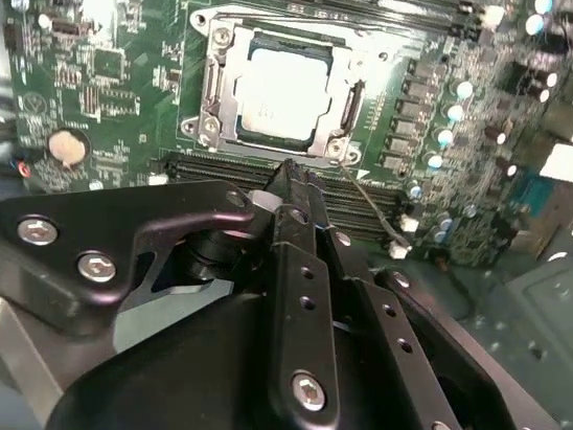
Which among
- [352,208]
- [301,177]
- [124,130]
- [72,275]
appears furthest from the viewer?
[352,208]

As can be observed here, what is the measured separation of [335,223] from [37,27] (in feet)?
0.64

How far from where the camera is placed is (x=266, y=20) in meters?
0.20

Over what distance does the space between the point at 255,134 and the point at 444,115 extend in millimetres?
104

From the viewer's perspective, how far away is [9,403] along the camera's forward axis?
13.3cm

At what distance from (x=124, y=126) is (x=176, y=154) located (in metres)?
0.03

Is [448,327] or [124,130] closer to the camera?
[448,327]

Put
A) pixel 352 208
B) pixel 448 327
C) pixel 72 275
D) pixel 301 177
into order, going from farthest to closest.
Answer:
pixel 352 208 > pixel 301 177 > pixel 448 327 > pixel 72 275

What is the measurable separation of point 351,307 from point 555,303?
15.9 centimetres

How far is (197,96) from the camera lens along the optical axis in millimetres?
219

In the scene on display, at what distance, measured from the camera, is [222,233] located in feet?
0.34

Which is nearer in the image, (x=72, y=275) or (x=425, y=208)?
(x=72, y=275)

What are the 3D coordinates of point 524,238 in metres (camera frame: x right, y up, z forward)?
(0.136, -0.013, 0.243)

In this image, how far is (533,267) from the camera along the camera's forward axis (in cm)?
24.3

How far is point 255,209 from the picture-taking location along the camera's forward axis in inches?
4.74

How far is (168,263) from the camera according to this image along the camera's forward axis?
105 millimetres

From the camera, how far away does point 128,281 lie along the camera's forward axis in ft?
0.23

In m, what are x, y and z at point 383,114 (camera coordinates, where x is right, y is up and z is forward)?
(0.053, 0.055, 0.228)

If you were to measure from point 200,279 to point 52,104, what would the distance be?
0.561ft

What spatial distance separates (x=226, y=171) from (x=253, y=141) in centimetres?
2.5

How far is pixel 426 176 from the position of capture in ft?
0.82

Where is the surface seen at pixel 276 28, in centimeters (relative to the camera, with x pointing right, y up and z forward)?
(-0.5, 9.1, 20.2)

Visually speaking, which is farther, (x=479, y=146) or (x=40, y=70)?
(x=479, y=146)
